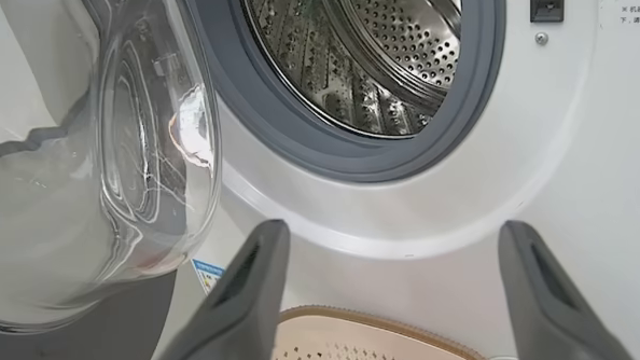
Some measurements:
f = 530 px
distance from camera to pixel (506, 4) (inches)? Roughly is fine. 15 inches
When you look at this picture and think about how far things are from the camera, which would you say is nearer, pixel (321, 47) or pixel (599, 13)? pixel (599, 13)
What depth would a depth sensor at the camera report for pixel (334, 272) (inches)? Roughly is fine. 24 inches
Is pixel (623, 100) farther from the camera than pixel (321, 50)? no
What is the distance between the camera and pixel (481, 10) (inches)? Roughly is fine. 15 inches
